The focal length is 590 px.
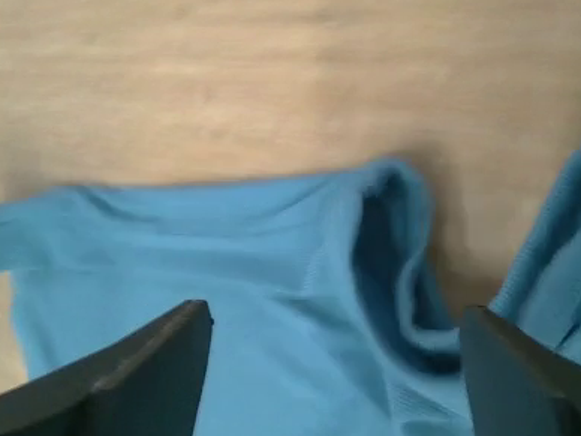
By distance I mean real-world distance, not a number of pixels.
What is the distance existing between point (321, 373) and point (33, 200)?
23.0cm

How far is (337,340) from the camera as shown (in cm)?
26.8

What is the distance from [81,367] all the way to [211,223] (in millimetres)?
207

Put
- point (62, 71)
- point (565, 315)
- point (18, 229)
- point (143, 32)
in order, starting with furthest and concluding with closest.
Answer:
1. point (18, 229)
2. point (62, 71)
3. point (143, 32)
4. point (565, 315)

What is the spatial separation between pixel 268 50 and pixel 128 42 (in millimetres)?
97

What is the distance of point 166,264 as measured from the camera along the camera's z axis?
0.332 metres

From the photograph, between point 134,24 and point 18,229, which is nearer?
point 134,24

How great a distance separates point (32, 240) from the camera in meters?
0.394

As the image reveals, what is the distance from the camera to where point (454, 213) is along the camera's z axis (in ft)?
0.735

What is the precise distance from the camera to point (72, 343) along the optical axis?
0.406m

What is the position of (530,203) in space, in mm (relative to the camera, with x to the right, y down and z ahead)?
(87, -5, 205)

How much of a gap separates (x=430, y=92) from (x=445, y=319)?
0.294ft

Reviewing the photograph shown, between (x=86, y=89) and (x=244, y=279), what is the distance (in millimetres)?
151

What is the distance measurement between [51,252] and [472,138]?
289mm

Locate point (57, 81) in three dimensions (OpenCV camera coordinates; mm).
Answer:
(-139, -81, 367)

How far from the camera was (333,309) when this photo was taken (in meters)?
0.267

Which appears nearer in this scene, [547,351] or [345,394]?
[547,351]

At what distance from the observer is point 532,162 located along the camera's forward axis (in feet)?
0.666

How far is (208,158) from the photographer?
0.300m

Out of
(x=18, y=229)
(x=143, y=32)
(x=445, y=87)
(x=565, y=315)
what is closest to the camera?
(x=565, y=315)

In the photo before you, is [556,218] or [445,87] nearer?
[556,218]

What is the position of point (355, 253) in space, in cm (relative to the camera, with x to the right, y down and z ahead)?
(2.7, 1.5, 23.7)

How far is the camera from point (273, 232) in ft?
0.925
